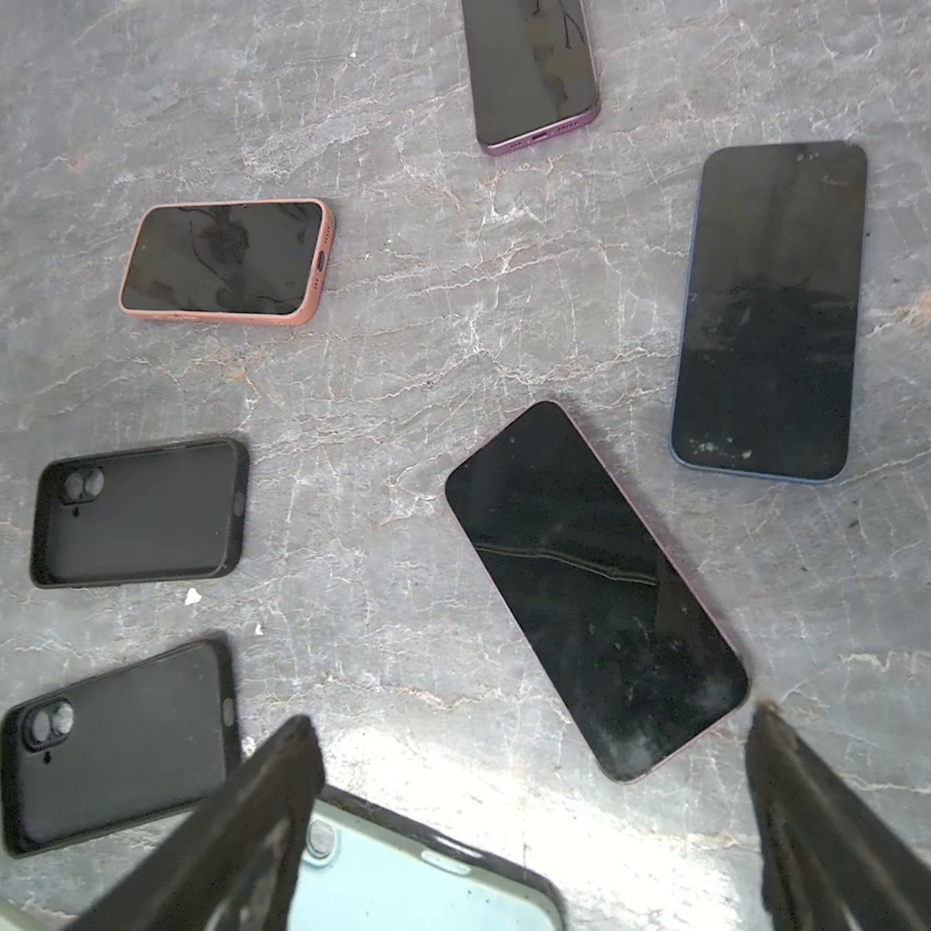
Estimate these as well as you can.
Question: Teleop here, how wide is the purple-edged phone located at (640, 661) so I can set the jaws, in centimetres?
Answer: 6.8 cm

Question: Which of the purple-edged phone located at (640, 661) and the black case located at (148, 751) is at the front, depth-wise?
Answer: the purple-edged phone

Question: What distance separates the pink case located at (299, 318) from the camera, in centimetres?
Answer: 30.7 cm

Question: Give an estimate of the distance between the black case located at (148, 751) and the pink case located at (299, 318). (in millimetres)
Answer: 233 mm

